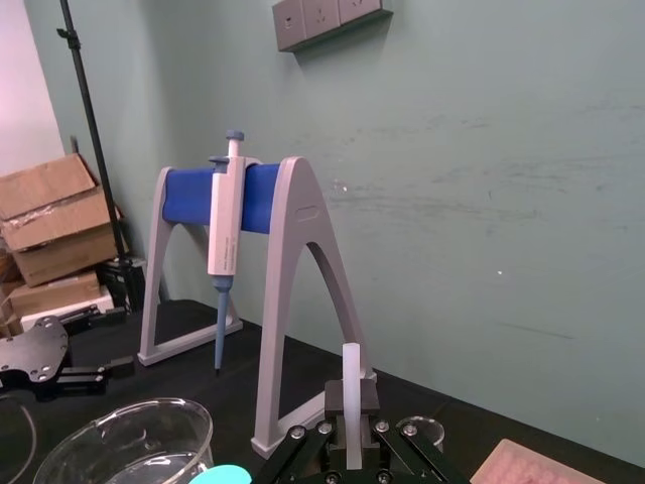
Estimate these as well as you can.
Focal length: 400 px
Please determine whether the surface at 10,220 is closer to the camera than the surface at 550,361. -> No.
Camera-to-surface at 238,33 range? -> 93cm.
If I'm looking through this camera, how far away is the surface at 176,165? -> 129cm.
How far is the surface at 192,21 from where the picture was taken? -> 104cm.
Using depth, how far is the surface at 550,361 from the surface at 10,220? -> 175cm.
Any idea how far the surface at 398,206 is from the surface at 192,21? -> 78cm.
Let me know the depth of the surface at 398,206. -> 73cm.
